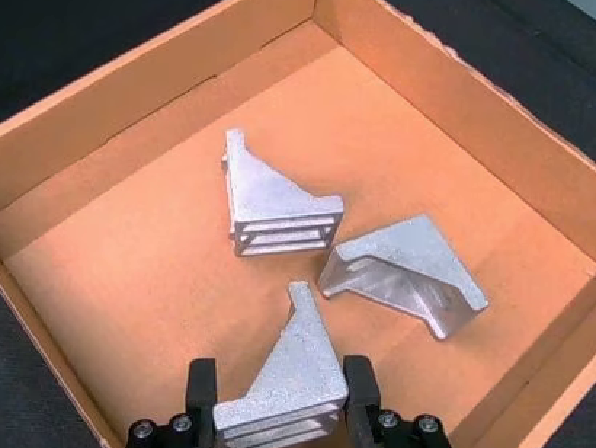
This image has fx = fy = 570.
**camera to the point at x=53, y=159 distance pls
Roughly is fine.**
Estimated at 23 cm.

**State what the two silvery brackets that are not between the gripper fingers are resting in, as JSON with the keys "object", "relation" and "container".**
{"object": "two silvery brackets", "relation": "in", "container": "cardboard box"}

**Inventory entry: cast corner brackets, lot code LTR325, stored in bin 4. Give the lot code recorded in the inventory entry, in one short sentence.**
The lot code is LTR325.

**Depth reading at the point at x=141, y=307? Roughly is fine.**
Close to 22 cm.

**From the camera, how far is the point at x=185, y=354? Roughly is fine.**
Somewhere near 21 cm.

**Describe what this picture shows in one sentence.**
Three silvery metal angle brackets are in or over a shallow brown cardboard box, one of them between the black fingers of a gripper.

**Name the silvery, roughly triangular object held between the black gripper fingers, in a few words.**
A metal corner bracket

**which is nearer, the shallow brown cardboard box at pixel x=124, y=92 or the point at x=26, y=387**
The point at x=26, y=387 is closest.

